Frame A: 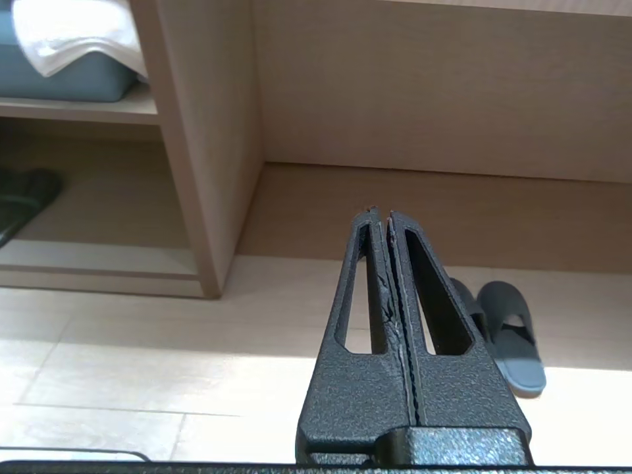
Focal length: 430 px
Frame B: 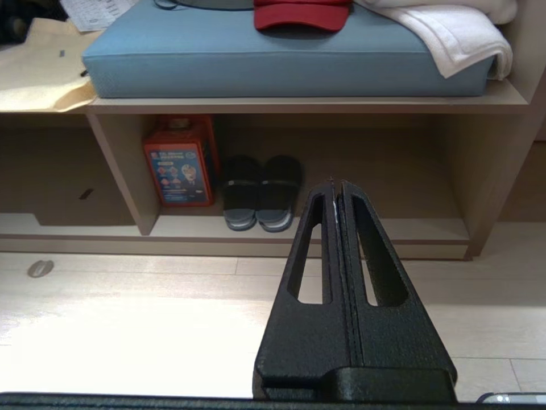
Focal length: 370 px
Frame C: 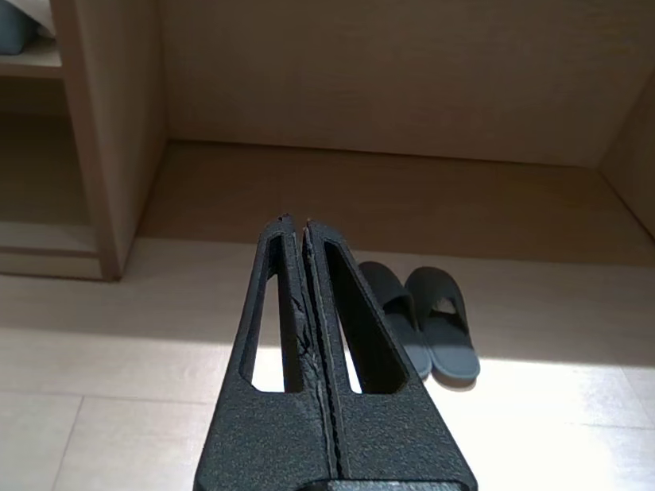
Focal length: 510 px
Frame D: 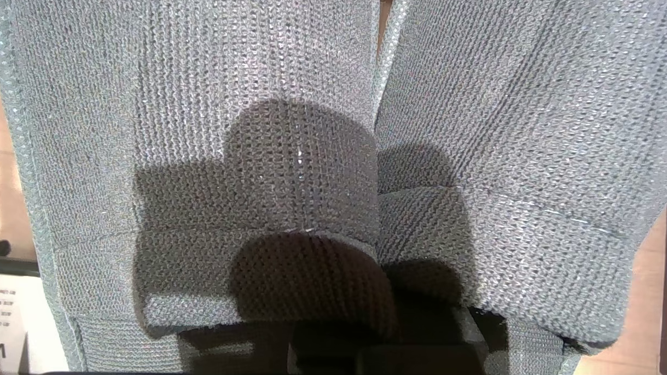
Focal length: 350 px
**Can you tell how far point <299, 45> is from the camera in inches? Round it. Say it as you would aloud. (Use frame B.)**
twenty-five inches

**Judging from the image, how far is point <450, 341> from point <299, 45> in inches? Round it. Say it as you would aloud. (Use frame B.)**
twenty-six inches

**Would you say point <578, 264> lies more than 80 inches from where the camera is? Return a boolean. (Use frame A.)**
false

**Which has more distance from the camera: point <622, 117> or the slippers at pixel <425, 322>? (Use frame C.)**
point <622, 117>

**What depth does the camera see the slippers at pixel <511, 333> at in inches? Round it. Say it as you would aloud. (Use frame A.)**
thirty-three inches

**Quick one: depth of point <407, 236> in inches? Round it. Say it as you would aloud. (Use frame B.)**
thirty-four inches

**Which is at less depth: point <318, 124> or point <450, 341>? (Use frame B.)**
point <450, 341>

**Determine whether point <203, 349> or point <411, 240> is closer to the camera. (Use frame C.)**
point <203, 349>

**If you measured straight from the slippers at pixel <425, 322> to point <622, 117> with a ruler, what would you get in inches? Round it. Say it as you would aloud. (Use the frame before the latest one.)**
thirty-three inches

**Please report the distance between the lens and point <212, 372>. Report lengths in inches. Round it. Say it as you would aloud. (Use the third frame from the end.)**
thirty inches

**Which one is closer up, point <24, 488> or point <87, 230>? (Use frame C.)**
point <24, 488>

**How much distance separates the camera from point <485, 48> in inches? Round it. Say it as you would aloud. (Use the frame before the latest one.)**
forty-nine inches

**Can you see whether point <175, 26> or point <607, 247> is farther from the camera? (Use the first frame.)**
point <607, 247>

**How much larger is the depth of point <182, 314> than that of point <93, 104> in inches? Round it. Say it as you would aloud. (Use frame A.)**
nine inches

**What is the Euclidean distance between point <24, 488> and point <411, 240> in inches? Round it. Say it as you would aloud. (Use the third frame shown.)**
thirty-four inches

